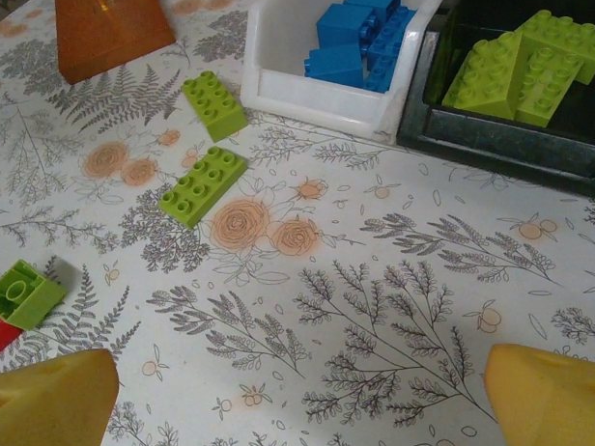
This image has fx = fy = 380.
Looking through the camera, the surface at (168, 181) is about 29.2cm away.
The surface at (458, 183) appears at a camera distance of 24.5cm.
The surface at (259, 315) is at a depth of 22.0cm.
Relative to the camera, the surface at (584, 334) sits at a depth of 18.5cm.
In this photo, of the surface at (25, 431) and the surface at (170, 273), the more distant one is the surface at (170, 273).
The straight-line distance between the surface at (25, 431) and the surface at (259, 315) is 15.9cm.
